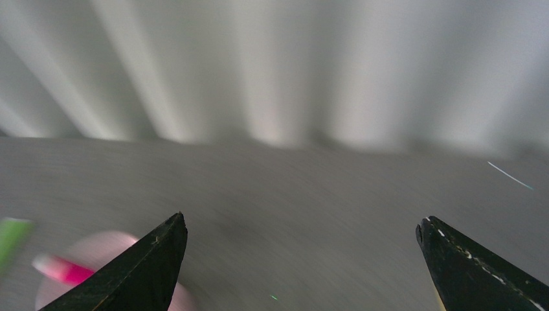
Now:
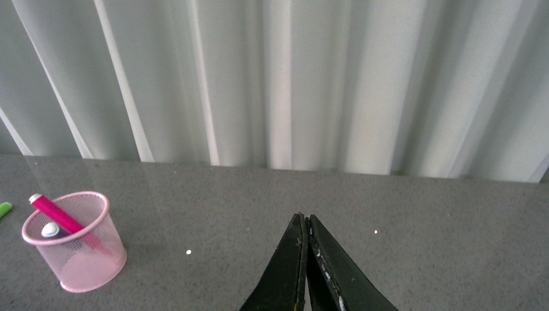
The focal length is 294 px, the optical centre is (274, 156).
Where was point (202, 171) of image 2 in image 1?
[244, 153]
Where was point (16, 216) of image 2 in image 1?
[34, 231]
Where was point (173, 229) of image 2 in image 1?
[232, 244]
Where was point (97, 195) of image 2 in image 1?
hidden
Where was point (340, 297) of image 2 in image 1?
on the gripper
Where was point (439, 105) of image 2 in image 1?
out of view
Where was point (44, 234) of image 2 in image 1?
out of view
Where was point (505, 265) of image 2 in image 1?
out of view
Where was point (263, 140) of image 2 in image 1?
[317, 109]
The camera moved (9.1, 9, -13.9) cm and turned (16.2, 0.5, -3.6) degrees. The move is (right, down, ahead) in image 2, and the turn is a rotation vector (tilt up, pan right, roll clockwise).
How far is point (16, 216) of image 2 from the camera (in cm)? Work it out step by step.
Same point in image 1: (34, 231)
Lens distortion: too large to triangulate
Depth ≈ 49.5 cm
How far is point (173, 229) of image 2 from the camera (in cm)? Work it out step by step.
Same point in image 1: (232, 244)
Lens distortion: too large to triangulate
Depth ≈ 45.5 cm
